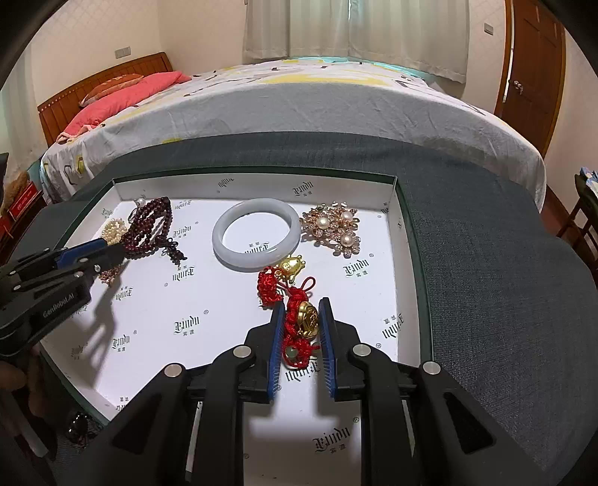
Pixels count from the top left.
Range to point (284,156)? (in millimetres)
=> About 292 millimetres
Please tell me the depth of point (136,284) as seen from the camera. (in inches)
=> About 5.9 inches
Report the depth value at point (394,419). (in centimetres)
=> About 4.6 centimetres
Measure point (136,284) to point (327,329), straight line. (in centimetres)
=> About 15.6 centimetres
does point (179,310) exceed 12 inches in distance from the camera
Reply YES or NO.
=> NO
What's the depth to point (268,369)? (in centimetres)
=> About 7.1 centimetres
